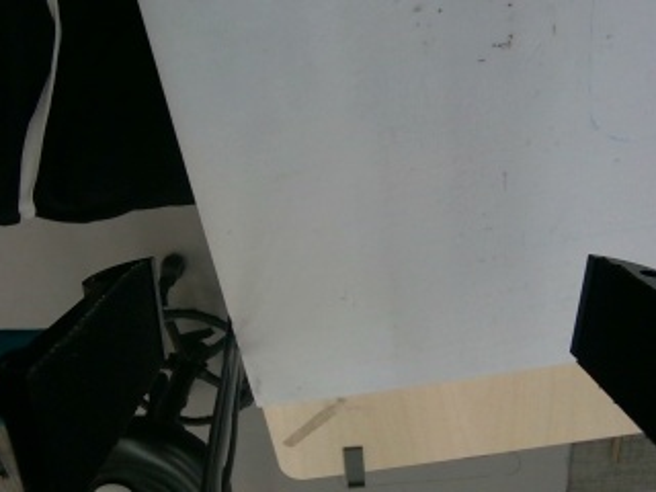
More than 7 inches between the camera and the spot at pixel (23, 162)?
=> Yep
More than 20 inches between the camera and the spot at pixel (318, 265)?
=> Nope
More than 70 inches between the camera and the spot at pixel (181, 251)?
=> Nope
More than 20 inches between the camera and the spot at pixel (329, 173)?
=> Nope
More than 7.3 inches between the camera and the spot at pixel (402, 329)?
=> Yep
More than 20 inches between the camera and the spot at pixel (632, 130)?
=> Nope
